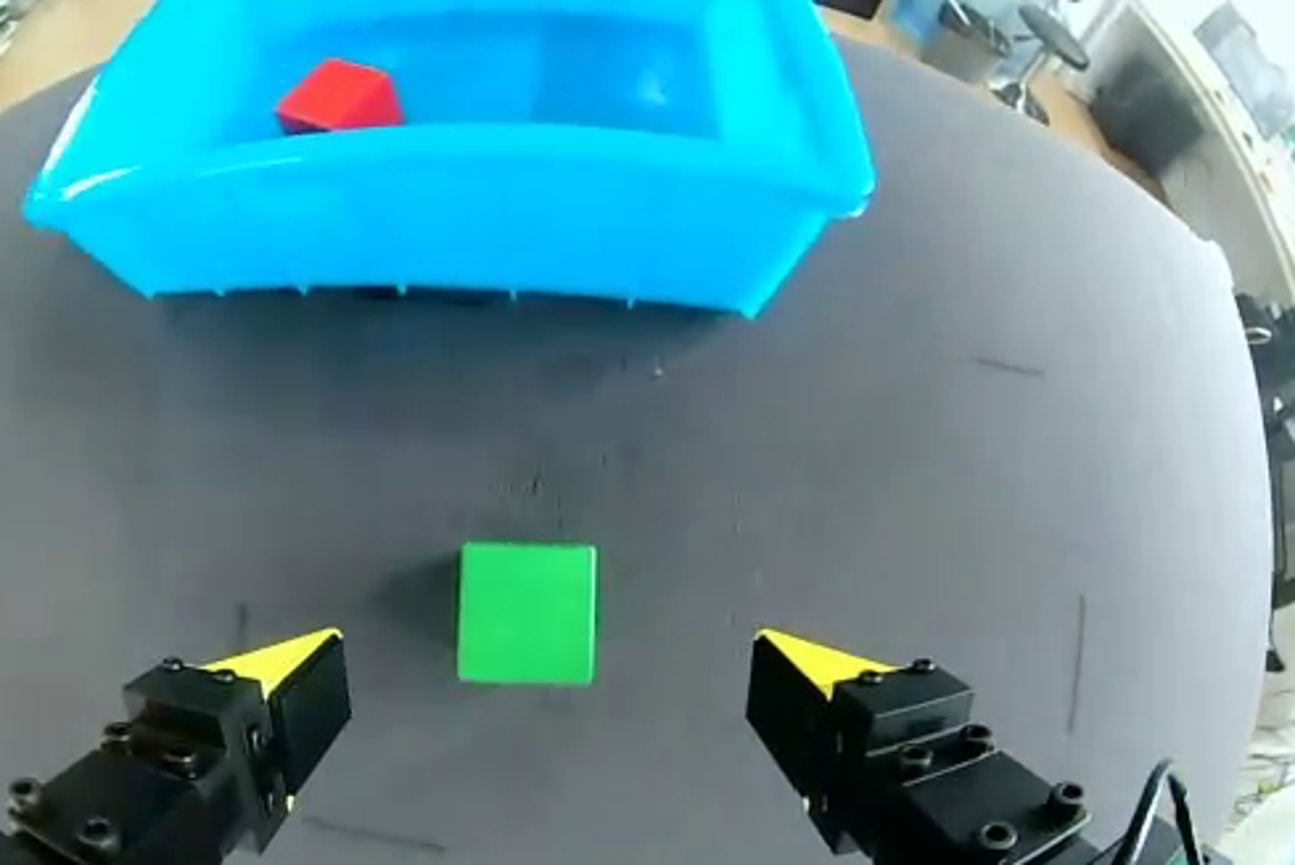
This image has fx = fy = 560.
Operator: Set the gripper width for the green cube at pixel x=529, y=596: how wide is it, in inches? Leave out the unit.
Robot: 1.1
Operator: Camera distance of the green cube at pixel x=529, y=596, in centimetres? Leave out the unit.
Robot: 11.6
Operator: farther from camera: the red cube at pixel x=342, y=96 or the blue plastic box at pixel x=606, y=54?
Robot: blue plastic box
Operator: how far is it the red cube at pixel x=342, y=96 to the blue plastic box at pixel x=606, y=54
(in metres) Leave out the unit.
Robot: 0.109
